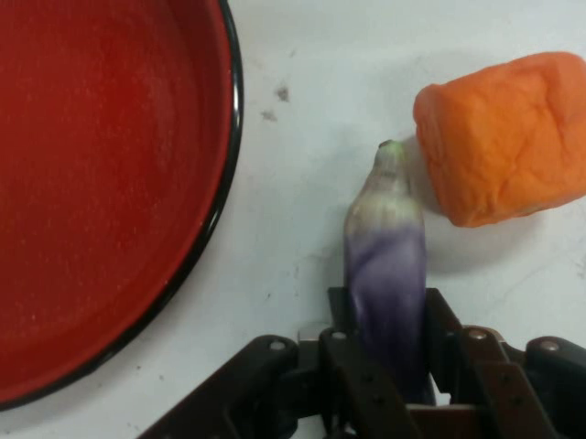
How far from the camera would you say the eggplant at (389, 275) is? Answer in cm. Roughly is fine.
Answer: ~16 centimeters
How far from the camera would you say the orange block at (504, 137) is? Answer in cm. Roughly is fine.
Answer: ~16 centimeters
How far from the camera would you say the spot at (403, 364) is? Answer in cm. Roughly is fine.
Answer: ~16 centimeters
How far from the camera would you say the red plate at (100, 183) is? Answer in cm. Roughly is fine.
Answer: ~24 centimeters
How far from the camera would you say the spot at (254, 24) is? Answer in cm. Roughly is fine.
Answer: ~24 centimeters
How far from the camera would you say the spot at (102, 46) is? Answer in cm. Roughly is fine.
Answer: ~25 centimeters
